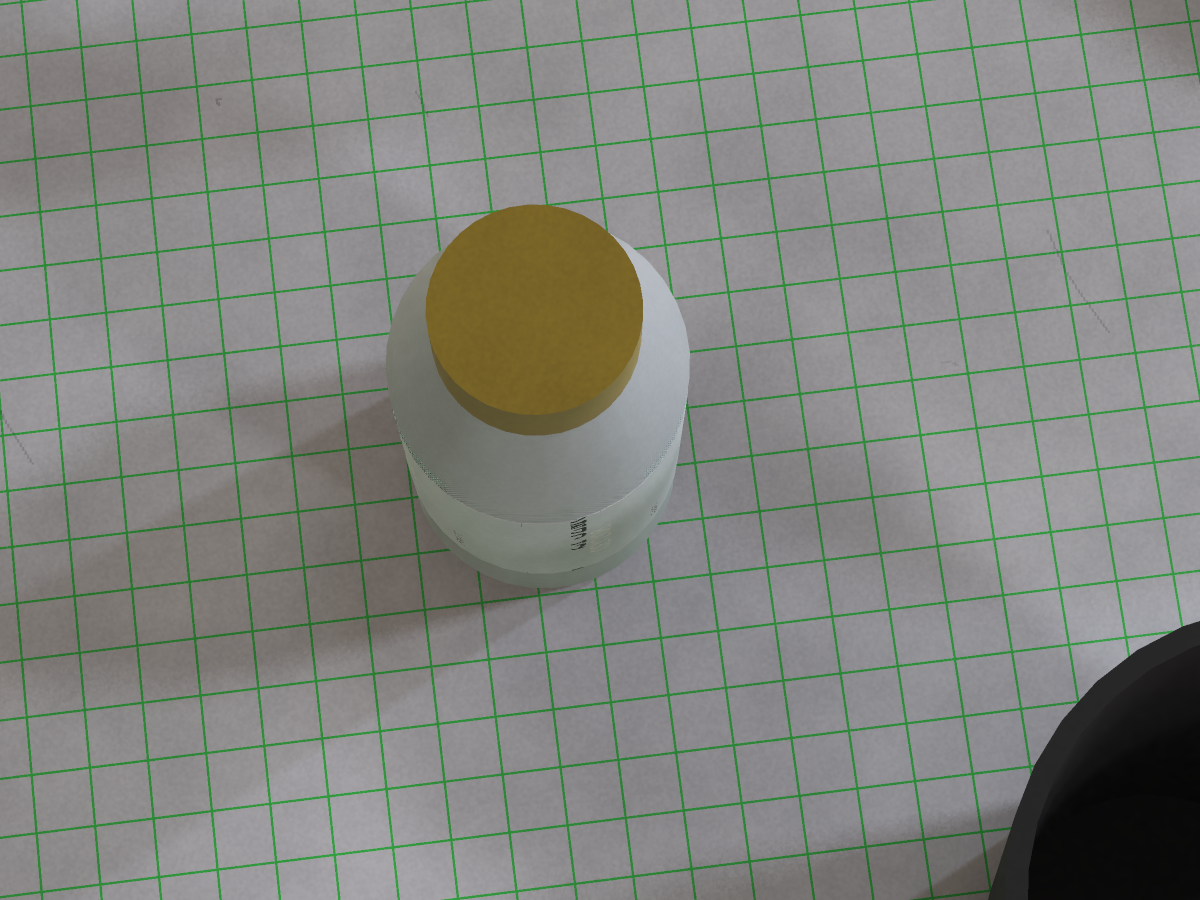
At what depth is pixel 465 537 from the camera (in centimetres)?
46.3

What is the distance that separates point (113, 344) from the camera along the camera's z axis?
0.498m

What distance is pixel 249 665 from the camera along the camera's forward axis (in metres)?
0.487

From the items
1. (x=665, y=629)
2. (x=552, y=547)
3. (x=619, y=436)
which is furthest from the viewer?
(x=665, y=629)

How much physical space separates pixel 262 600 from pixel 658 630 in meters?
0.067

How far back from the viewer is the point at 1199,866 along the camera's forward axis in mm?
476

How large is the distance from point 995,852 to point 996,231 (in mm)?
107

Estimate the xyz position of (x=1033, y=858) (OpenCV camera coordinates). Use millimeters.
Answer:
(71, 67, 477)

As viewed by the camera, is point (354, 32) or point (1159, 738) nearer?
point (1159, 738)

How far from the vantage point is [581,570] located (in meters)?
0.478

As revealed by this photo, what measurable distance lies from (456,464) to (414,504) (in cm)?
7.4

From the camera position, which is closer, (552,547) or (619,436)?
(619,436)

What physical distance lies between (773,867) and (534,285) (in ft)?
0.419

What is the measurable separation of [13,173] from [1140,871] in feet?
0.741

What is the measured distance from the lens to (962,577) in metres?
0.491

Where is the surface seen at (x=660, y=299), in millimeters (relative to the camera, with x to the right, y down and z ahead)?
(9, -22, 424)

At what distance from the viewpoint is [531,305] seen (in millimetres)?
399

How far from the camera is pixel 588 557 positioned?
0.468 meters

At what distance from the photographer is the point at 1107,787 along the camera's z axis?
0.466 meters

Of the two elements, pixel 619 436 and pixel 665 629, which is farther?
pixel 665 629

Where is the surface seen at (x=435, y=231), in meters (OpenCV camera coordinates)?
(-0.029, -0.038, 0.503)

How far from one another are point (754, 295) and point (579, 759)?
0.086m

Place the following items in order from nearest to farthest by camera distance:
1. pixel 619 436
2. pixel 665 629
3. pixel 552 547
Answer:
pixel 619 436 → pixel 552 547 → pixel 665 629
